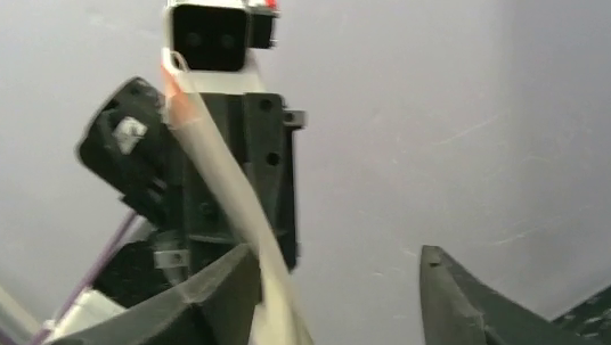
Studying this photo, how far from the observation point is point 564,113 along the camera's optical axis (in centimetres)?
69.0

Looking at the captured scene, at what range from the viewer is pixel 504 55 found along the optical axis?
0.67 metres

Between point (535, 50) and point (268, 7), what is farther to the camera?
point (535, 50)

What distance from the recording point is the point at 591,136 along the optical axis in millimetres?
698

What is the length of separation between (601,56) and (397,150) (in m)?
0.32

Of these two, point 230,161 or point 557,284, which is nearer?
point 230,161

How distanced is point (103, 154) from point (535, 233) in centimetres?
64.0

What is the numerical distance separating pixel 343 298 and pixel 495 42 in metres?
0.44

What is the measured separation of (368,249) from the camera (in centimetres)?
74.6

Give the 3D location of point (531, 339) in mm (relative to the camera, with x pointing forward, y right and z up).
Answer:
(70, 34, -25)

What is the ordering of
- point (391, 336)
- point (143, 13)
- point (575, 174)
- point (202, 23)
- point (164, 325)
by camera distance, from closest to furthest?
1. point (164, 325)
2. point (202, 23)
3. point (143, 13)
4. point (575, 174)
5. point (391, 336)

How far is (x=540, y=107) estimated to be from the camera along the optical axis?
0.69m

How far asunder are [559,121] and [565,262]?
0.23m

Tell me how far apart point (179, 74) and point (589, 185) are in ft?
2.21

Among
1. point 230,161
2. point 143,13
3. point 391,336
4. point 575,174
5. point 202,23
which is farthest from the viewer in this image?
point 391,336

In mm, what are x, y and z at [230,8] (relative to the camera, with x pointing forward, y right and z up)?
(274, -39, 87)

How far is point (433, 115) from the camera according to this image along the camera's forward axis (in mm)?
691

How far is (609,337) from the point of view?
63.3 cm

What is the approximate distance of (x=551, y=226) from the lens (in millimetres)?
736

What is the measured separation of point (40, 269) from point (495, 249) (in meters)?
0.68

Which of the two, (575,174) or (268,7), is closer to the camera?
(268,7)

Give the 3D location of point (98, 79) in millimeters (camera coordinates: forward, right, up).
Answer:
(689, -269, 122)

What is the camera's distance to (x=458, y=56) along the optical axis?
67.0 centimetres
